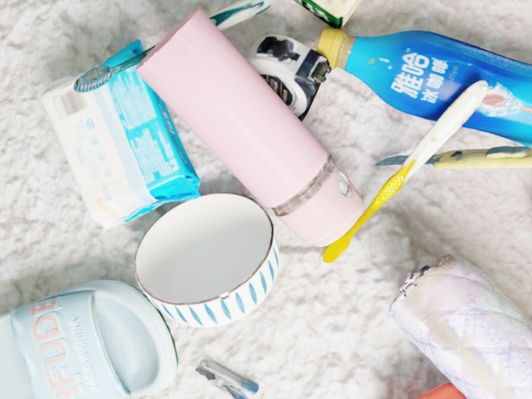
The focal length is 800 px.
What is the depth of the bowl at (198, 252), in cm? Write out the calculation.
Opposite edges: (134, 261), (280, 261)
Real span across the line of sight ≈ 11.8 cm
Span in the image = 280 - 134 = 146 px
Depth = focal length × real span / span in the image = 800 × 11.8 / 146 = 64.7 cm
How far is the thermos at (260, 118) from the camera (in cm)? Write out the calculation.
Opposite edges: (165, 36), (344, 233)
Real span across the line of sight ≈ 20.4 cm
Span in the image = √((344 - 165)² + (233 - 36)²) = 266 px
Depth = focal length × real span / span in the image = 800 × 20.4 / 266 = 61.4 cm
